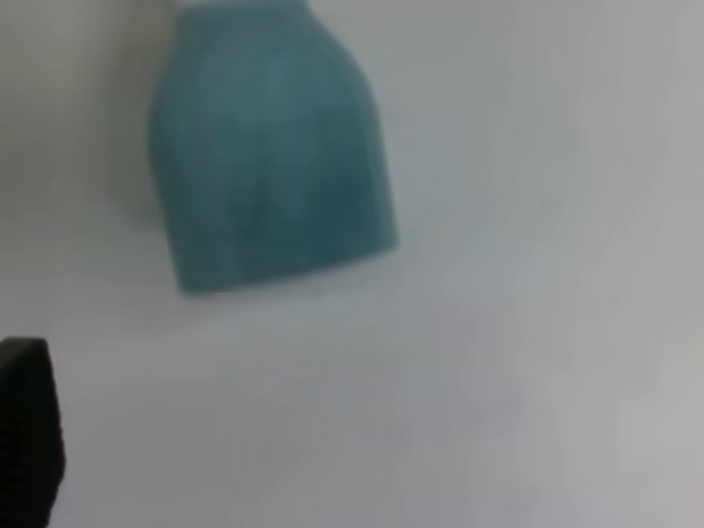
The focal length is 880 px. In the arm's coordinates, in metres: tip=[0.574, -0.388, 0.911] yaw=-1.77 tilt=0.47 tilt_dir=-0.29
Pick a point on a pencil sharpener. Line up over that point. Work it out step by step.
Pencil sharpener: pixel (268, 183)
Where the gripper would land: (387, 309)
Gap right in the image ≈ -0.032 m
Gap up in the image ≈ 0.036 m
Image right, in the arm's axes = (cos(yaw), sin(yaw)) = (cos(-1.77), sin(-1.77)) = (-0.198, -0.980)
Image up, in the arm's axes = (-sin(yaw), cos(yaw)) = (0.980, -0.198)
Move = gap right * image right + gap up * image up = -0.032 * (-0.198, -0.980) + 0.036 * (0.980, -0.198) = (0.042, 0.024) m
Target = tip + move = (0.574, -0.388) + (0.042, 0.024) = (0.616, -0.364) m
Distance to move = sqrt(0.042^2 + 0.024^2) = 0.048 m
Lined up before the move (within 0.02 m)? 0.048 >= 0.02, so no
